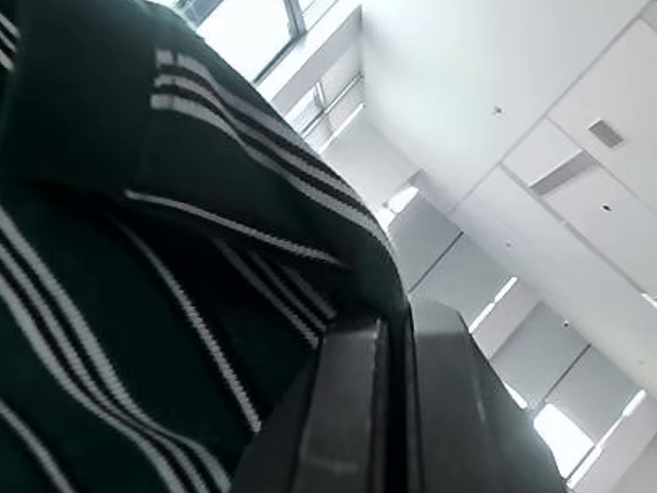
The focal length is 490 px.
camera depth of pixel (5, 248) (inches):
3.9
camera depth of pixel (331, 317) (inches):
3.8
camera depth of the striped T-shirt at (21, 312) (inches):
3.9
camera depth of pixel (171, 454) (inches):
3.9
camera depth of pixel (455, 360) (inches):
2.6
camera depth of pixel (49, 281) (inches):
3.8
